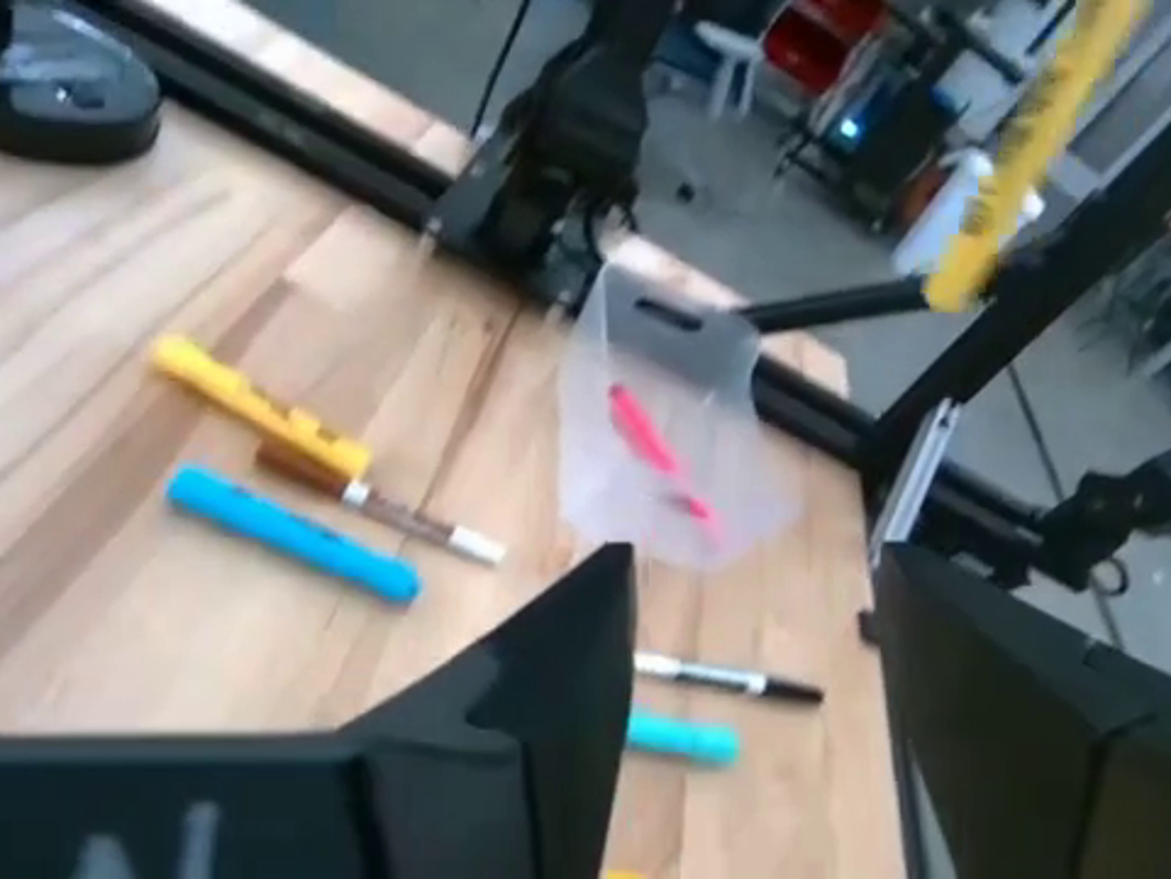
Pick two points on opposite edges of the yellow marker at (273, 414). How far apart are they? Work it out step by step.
Physical size ~ 12.2 cm
Edges: (156, 344), (365, 469)
Size in the image = sqrt((365 - 156)**2 + (469 - 344)**2) = 244 px
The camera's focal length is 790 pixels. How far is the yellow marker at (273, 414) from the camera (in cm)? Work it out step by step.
Distance from the camera = focal length * physical size / size in the image = 790 * 12.2 / 244 = 39.5 cm
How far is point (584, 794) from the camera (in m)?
0.075
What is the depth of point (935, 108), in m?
3.685
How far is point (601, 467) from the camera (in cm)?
53.9
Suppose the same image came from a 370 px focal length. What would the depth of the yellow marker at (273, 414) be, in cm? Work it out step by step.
Distance from the camera = focal length * physical size / size in the image = 370 * 12.2 / 244 = 18.5 cm
